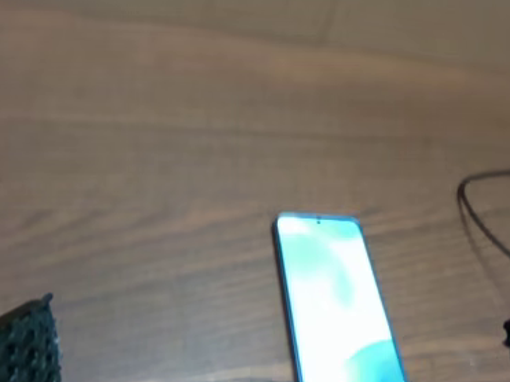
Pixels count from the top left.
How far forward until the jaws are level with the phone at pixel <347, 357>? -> about 13.7 cm
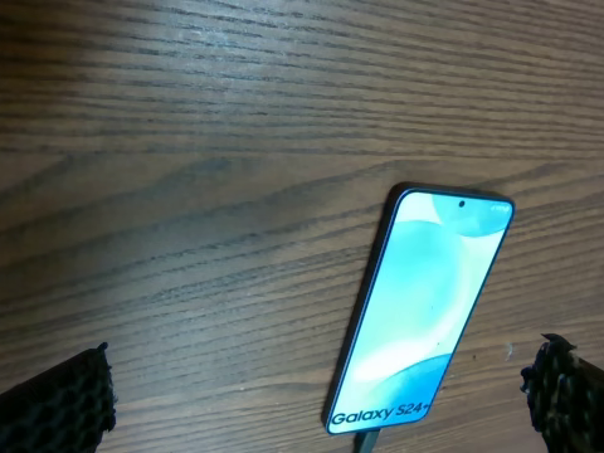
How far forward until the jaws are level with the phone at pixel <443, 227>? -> about 11.2 cm
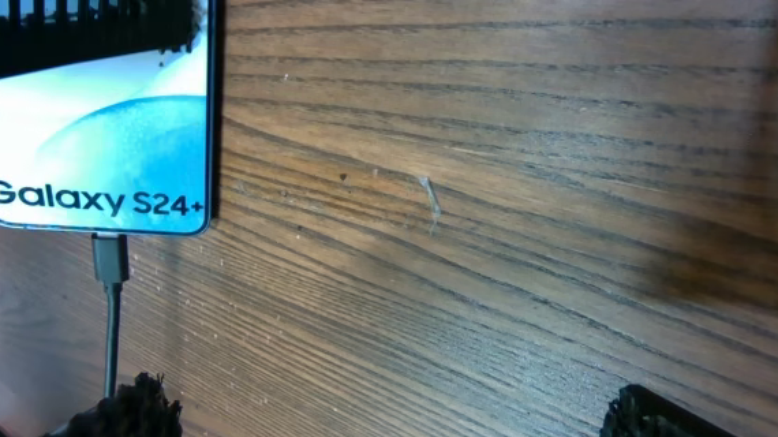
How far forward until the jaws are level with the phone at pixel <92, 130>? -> about 9.7 cm
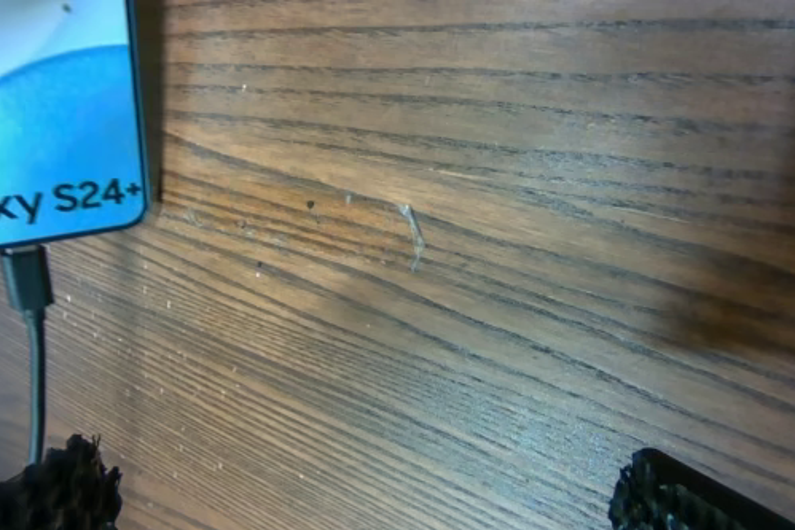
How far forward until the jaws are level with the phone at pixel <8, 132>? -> about 8.2 cm
